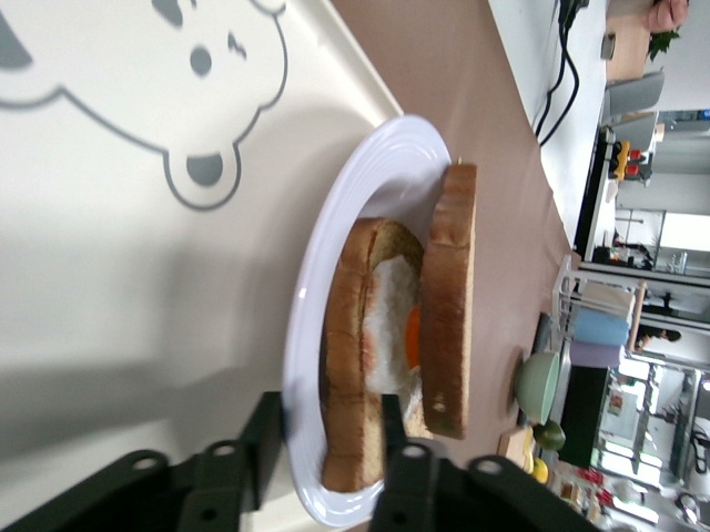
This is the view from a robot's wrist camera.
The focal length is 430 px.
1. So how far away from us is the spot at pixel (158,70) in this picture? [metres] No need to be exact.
The spot at pixel (158,70) sits about 0.15m away.
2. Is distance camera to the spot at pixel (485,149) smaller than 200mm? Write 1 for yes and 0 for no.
0
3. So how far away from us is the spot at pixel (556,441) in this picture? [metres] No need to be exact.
Looks like 0.91m.
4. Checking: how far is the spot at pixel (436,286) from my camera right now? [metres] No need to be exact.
I'd say 0.19m.
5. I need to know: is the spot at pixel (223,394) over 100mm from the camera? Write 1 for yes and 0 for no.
1
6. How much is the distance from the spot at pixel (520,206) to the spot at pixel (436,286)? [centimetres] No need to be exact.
Close to 48cm.
